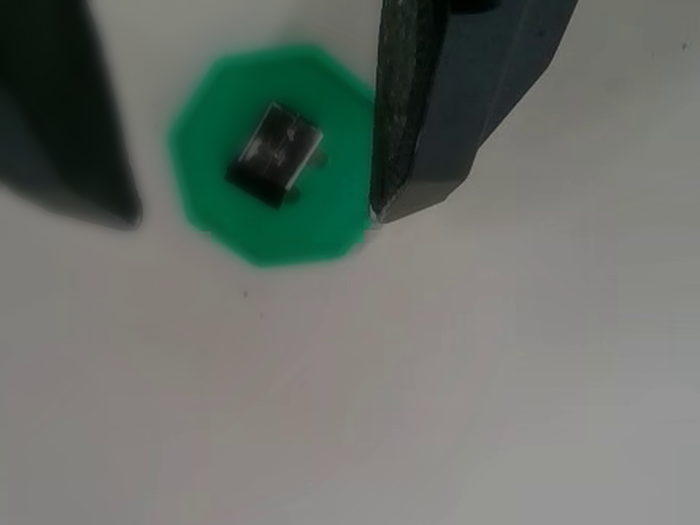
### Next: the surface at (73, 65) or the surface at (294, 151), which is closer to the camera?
surface at (73, 65)

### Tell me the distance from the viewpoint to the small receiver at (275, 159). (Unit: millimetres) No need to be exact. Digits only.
126

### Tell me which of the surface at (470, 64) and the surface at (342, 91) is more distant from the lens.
surface at (342, 91)

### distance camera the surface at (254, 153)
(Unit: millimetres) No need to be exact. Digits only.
125

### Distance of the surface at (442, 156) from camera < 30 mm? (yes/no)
No.

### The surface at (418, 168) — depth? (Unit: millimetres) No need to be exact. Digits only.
73

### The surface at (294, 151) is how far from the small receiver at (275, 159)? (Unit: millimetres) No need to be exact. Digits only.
4

